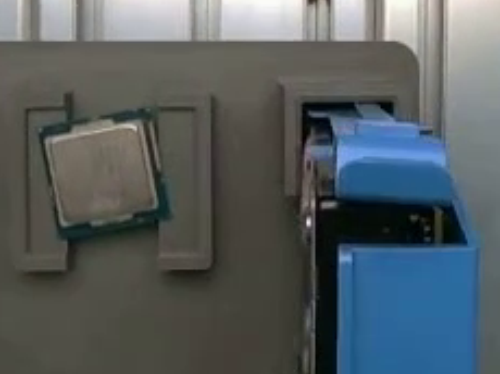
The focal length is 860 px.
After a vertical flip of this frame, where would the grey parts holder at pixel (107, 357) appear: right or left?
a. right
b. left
b
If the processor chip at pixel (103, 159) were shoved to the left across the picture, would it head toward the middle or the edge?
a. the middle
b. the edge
b
